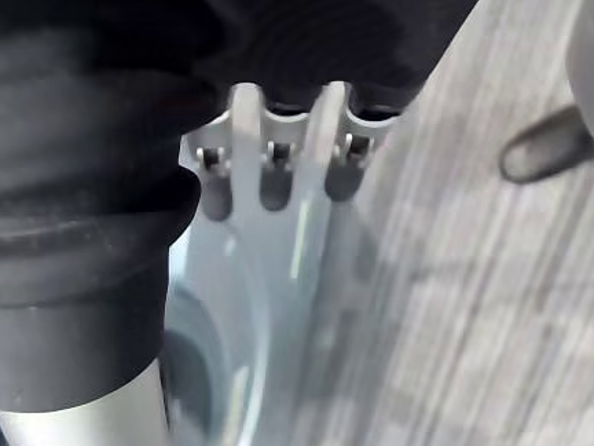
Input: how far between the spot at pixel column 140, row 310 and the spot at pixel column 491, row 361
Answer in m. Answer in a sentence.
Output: The distance separating the spot at pixel column 140, row 310 and the spot at pixel column 491, row 361 is roughly 0.615 m.
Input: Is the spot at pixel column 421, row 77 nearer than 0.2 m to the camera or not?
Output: Yes.
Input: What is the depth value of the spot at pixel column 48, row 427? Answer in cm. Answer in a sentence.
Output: Measured from the camera, the spot at pixel column 48, row 427 is 6.3 cm away.
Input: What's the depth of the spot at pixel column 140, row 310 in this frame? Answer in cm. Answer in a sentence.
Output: The estimated depth of the spot at pixel column 140, row 310 from the camera is 6.5 cm.
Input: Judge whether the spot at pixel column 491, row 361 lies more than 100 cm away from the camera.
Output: No.
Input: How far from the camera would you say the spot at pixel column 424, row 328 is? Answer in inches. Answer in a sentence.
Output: The distance from the camera to the spot at pixel column 424, row 328 is 23.8 in.
